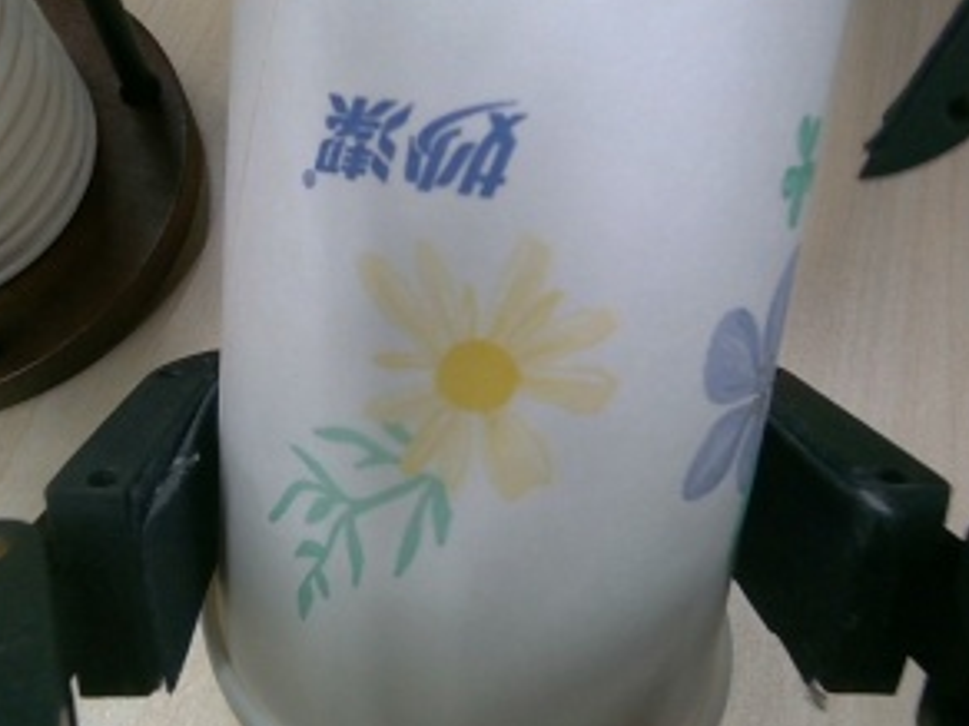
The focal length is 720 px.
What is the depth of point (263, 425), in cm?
6.2
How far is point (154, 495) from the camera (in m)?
0.065
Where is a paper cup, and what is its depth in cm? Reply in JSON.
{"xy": [525, 127], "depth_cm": 4.9}
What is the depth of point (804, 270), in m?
0.159
